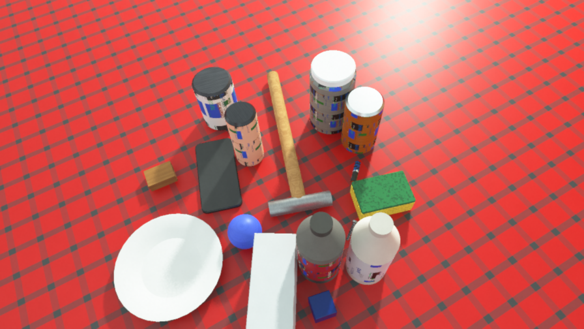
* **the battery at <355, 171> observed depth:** 72.2 cm.
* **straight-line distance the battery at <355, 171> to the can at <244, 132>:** 21.7 cm.
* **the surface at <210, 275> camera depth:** 63.1 cm.
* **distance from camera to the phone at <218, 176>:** 73.2 cm.
